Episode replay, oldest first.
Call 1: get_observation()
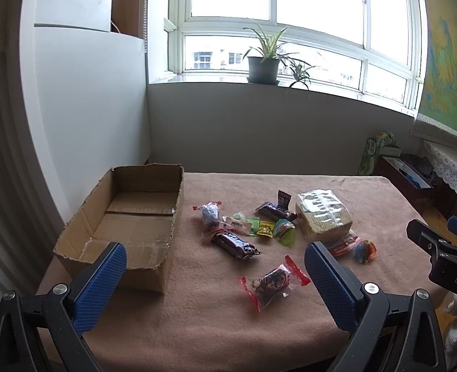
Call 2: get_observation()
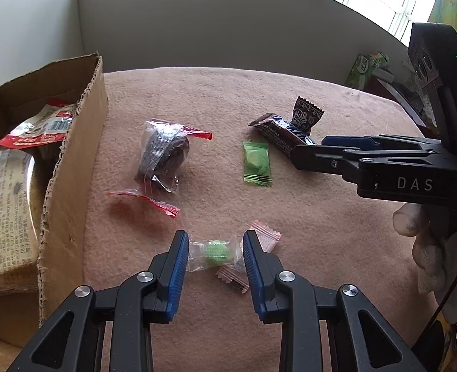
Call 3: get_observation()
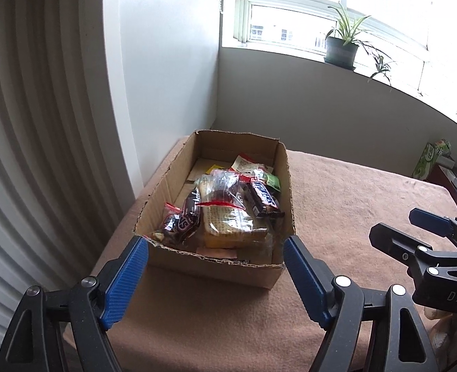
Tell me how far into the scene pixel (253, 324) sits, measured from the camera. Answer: 19.3 centimetres
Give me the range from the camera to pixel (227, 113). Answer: 88.4 centimetres
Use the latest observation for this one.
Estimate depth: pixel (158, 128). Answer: 38.2 centimetres
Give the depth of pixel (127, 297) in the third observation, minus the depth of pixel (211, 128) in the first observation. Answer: -83.0 centimetres
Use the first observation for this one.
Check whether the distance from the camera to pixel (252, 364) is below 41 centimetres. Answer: yes
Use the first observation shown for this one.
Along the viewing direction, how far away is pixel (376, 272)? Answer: 27.9 centimetres
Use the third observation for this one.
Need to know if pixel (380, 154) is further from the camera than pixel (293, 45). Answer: no
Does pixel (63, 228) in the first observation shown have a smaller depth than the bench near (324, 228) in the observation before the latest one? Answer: no
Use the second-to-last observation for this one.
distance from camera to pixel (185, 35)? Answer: 55.8 centimetres
